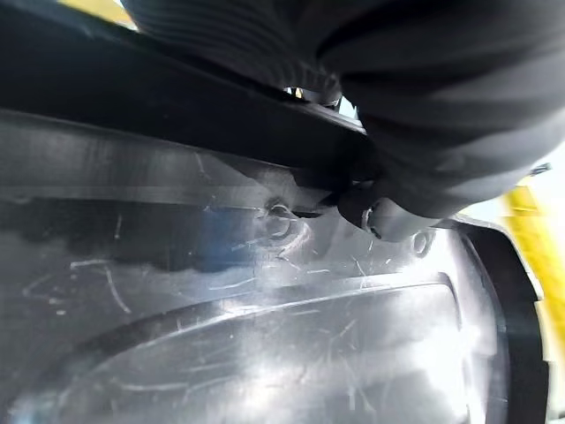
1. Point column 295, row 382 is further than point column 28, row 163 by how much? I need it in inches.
My estimate is 1.4 inches.
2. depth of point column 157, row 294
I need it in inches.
It's about 3.5 inches away.
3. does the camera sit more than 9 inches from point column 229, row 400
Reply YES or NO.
NO
